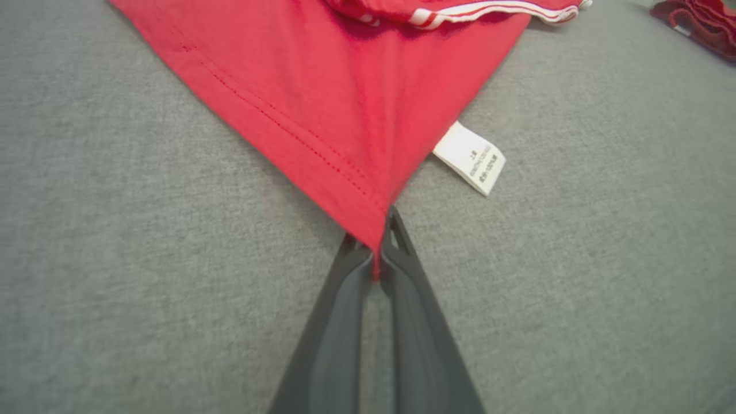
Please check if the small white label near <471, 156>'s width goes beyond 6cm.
no
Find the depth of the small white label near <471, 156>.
approx. 127mm
